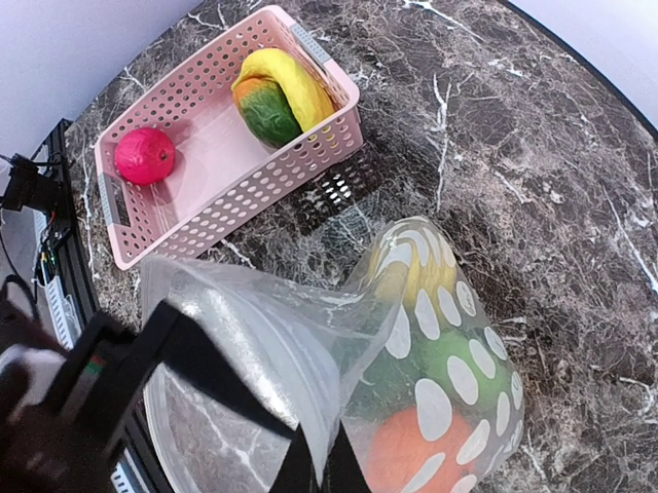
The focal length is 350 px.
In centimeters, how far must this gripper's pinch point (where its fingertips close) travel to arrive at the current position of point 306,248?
27.0

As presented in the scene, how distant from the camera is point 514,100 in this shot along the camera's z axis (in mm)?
326

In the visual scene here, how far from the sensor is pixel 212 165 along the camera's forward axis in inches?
16.43

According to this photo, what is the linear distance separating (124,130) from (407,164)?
0.358 metres

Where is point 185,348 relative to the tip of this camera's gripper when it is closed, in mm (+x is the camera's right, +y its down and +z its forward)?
(-45, -18, 14)

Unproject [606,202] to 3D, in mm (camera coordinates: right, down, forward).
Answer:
(292, -45, 275)

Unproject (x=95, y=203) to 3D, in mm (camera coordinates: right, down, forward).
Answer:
(-358, -69, 481)

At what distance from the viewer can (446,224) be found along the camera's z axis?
0.322m

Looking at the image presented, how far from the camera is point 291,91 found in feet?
1.085

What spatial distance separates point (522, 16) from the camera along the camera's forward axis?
344 millimetres

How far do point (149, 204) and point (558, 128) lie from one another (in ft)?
1.649

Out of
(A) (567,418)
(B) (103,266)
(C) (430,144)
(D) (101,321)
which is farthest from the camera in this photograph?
(B) (103,266)

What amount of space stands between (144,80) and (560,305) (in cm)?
68.1

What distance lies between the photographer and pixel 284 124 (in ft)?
1.127

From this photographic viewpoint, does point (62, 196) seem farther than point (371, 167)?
Yes

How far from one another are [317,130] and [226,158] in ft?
0.543

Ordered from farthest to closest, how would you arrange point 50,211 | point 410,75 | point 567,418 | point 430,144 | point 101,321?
point 50,211, point 410,75, point 430,144, point 567,418, point 101,321

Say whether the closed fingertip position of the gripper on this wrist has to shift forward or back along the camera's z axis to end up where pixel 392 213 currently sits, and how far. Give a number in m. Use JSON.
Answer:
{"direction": "forward", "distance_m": 0.247}

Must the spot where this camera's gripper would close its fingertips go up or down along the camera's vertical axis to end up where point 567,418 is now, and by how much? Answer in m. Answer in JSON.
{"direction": "down", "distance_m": 0.109}

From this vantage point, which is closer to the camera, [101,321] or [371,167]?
[101,321]

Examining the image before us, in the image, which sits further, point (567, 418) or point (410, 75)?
point (410, 75)

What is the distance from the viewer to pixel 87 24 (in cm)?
46.7

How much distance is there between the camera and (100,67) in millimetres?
555

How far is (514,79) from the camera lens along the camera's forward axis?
0.331 meters

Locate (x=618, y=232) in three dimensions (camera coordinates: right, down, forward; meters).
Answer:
(0.300, -0.015, 0.266)

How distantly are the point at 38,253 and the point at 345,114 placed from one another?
594 millimetres

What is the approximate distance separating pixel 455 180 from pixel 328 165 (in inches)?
5.21
